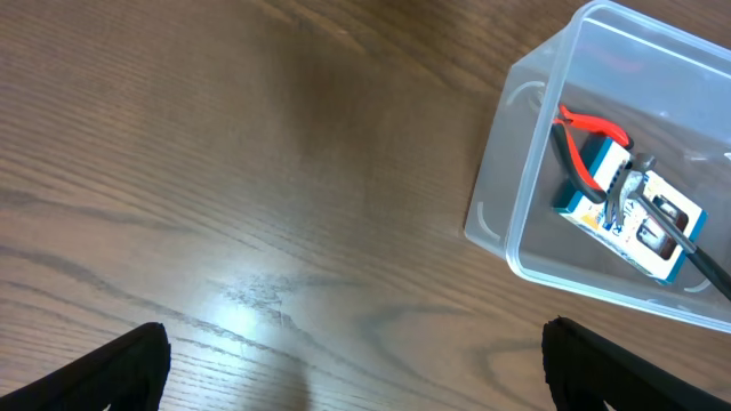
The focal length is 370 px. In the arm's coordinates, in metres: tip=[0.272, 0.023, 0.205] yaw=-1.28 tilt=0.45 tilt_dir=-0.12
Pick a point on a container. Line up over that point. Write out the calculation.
Container: at (633, 72)
Spot straight below the gripper: (318, 235)
Offset right in the picture ~ 0.250 m
Offset up in the picture ~ 0.135 m
Picture right, in the arm's axes = (cos(yaw), sin(yaw)) = (cos(-1.28), sin(-1.28)) = (0.287, -0.958)
Picture up, in the arm's axes = (-sin(yaw), cos(yaw)) = (0.958, 0.287)
Move = offset right * picture right + offset up * picture up = 0.250 * (0.287, -0.958) + 0.135 * (0.958, 0.287) = (0.201, -0.201) m
Goal = tip + move = (0.272, 0.023) + (0.201, -0.201) = (0.473, -0.178) m
Length of the move = sqrt(0.201**2 + (-0.201)**2) = 0.284 m
Lined up already (within 0.02 m)? 0.284 >= 0.02, so no
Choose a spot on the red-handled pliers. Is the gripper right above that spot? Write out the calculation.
Red-handled pliers: at (595, 125)
Spot straight below the gripper: (318, 235)
Offset right in the picture ~ 0.248 m
Offset up in the picture ~ 0.099 m
Picture right, in the arm's axes = (cos(yaw), sin(yaw)) = (cos(-1.28), sin(-1.28)) = (0.287, -0.958)
Picture up, in the arm's axes = (-sin(yaw), cos(yaw)) = (0.958, 0.287)
Move = offset right * picture right + offset up * picture up = 0.248 * (0.287, -0.958) + 0.099 * (0.958, 0.287) = (0.166, -0.209) m
Goal = tip + move = (0.272, 0.023) + (0.166, -0.209) = (0.438, -0.186) m
Length of the move = sqrt(0.166**2 + (-0.209)**2) = 0.267 m
Lined up (within 0.02 m)? 0.267 >= 0.02, so no
